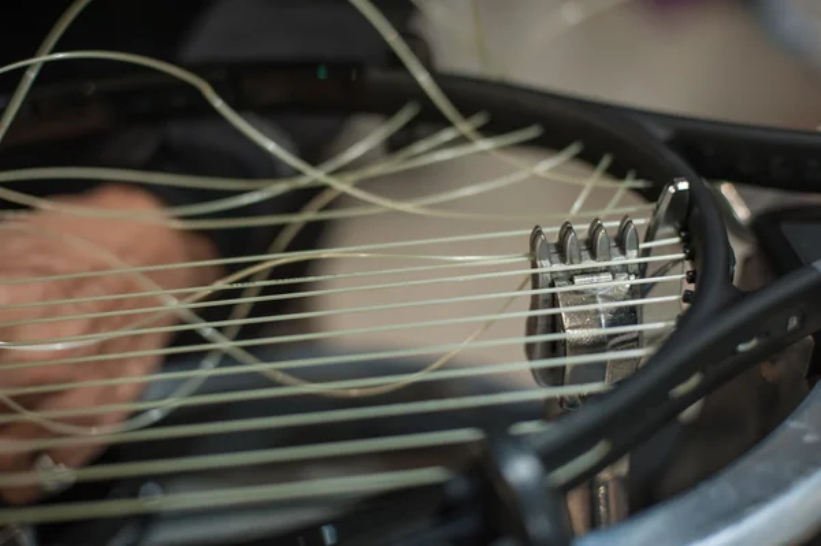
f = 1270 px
Operator: How much farther than the metal clamp at x=584, y=303 is the point at x=36, y=129 from the camera (meters)? Answer in a sentence.
Robot: The distance from the camera to the point at x=36, y=129 minus the distance to the metal clamp at x=584, y=303 comes out to 0.091 m.
Operator: Does the point at x=760, y=311 lie farther from the camera than the point at x=342, y=95? Yes or no?
Robot: no
Operator: Estimate the camera's range to the point at x=579, y=430. Answer in meters. Tell me briefly.
Robot: The point at x=579, y=430 is at a depth of 0.282 m.
Operator: Determine the distance from the metal clamp at x=584, y=303 to the point at x=760, y=311. Answer in meters. Answer in a sentence.
Robot: Going straight from the metal clamp at x=584, y=303 to the point at x=760, y=311 covers 0.049 m.
